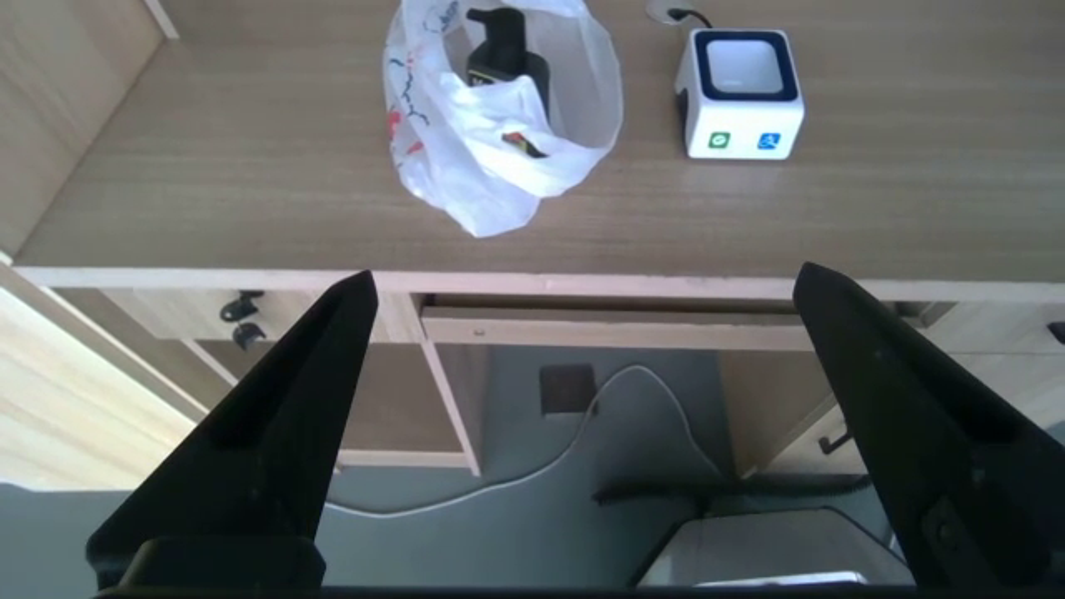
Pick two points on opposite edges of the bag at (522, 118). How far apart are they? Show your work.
Physical size ≈ 20.8 cm
Edge pixels: (388, 118), (621, 118)
Size in the image = 621 - 388 = 233 px
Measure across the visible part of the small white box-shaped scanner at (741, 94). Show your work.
Physical size ≈ 10.3 cm
Edge pixels: (678, 94), (801, 94)
Size in the image = 801 - 678 = 123 px
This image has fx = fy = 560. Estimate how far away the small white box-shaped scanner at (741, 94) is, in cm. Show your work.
Distance = focal length * physical size / size in the image = 560 * 10.3 / 123 = 46.9 cm
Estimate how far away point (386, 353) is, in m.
1.058
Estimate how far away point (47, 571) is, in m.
0.994
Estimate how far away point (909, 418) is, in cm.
8.9
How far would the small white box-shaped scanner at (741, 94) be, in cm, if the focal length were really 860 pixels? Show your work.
Distance = focal length * physical size / size in the image = 860 * 10.3 / 123 = 72.0 cm
